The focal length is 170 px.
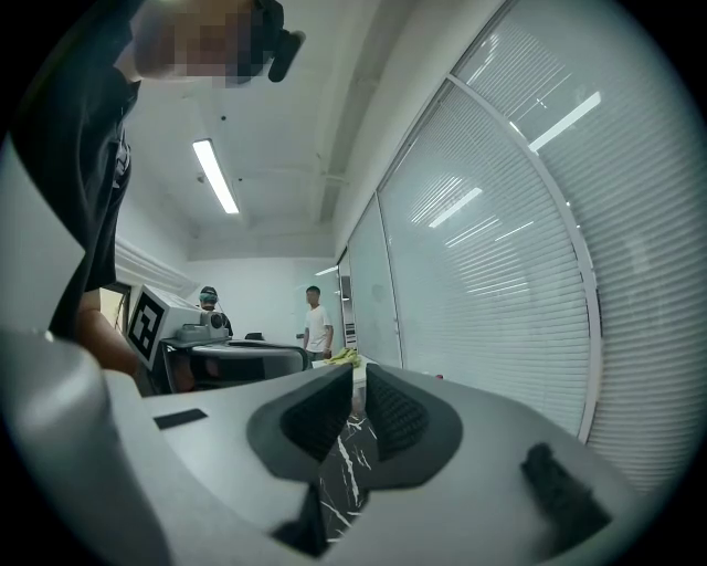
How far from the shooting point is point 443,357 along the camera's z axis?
32.46 inches

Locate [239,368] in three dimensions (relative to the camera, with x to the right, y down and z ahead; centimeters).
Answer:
(-10.1, 7.5, 11.8)

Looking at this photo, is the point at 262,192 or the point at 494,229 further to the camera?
the point at 262,192

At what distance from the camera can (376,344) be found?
1.636 m

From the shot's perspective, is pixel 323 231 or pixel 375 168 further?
pixel 323 231

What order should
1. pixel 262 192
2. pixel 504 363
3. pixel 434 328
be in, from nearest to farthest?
1. pixel 504 363
2. pixel 434 328
3. pixel 262 192

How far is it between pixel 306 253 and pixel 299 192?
4.004 feet

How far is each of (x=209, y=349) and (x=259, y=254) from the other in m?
3.593

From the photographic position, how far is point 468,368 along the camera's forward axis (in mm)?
659

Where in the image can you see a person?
(317,324)

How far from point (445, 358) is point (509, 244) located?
65.0 cm

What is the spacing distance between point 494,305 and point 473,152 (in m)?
0.695

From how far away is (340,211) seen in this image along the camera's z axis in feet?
9.560

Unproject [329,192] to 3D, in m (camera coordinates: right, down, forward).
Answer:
(-0.517, -1.753, 3.027)

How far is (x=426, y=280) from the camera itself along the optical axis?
0.961 meters

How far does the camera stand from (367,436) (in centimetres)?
56.4

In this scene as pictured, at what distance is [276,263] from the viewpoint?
3.169 metres

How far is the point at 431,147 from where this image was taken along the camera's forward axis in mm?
805
